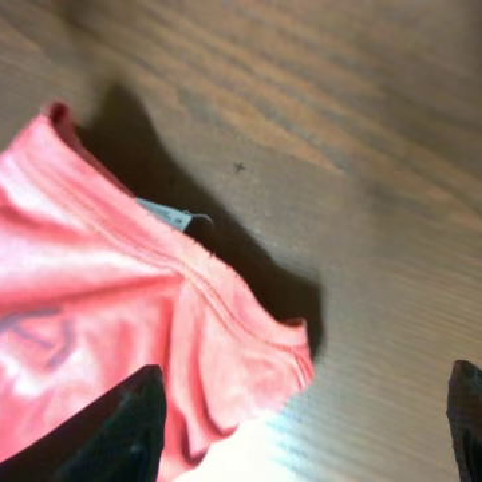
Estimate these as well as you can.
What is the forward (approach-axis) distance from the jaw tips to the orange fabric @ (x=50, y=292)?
Roughly 12.6 cm.
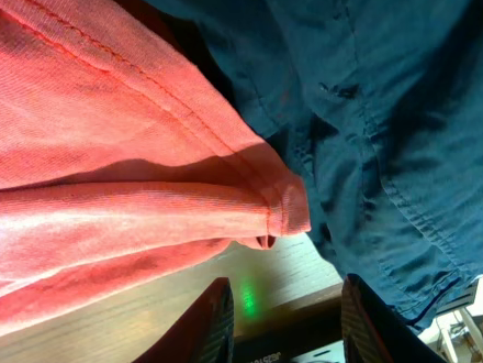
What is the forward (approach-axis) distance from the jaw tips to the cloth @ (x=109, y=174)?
Roughly 5.9 cm.
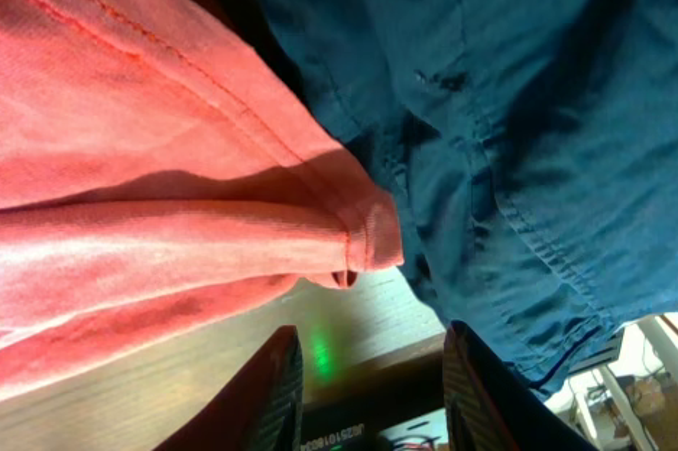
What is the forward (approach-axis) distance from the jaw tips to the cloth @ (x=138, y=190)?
Roughly 5.7 cm.
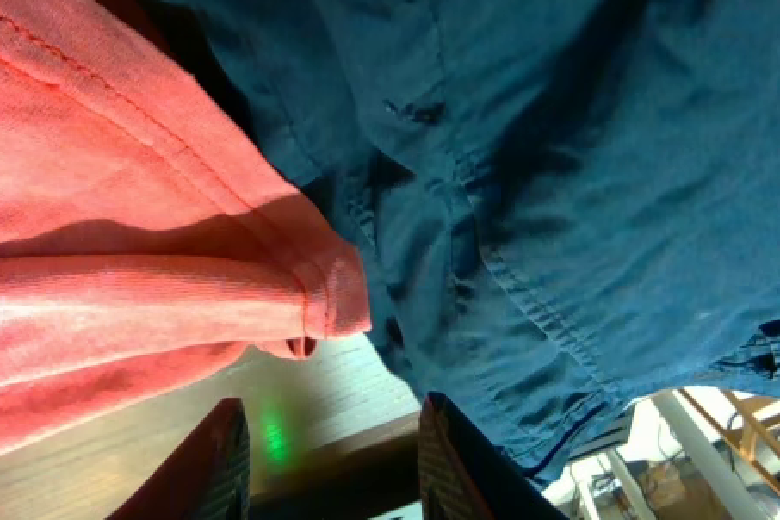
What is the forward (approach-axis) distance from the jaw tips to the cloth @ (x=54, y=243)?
Roughly 5.8 cm.
